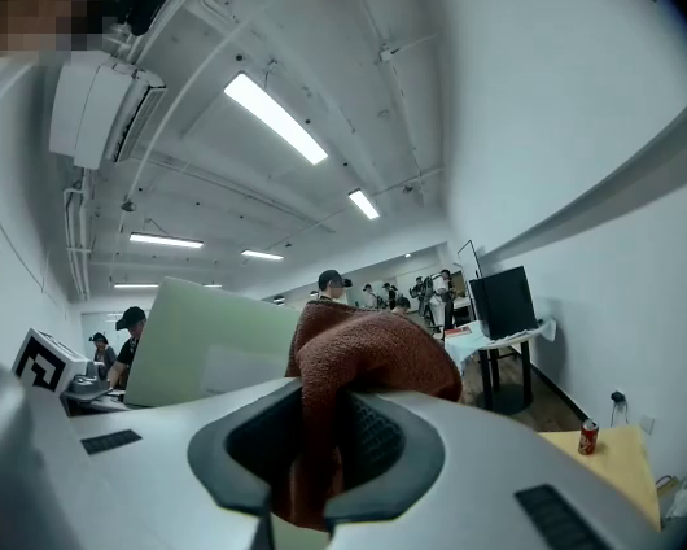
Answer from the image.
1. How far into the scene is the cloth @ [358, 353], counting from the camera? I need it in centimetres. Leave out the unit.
9.1
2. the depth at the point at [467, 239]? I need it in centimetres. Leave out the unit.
333.7
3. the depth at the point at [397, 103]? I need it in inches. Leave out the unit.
75.2
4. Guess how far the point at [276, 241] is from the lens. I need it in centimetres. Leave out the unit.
477.9
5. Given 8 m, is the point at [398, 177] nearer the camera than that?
yes
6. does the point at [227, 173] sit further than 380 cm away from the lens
no
